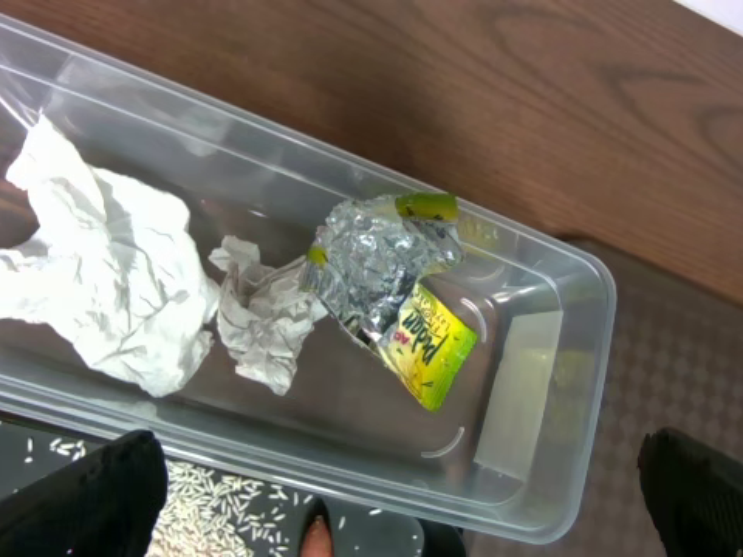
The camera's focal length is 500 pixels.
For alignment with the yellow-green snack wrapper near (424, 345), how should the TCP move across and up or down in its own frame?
Shift 1.5 centimetres right and 9.3 centimetres down.
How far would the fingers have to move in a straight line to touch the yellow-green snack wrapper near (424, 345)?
Close to 20.0 centimetres.
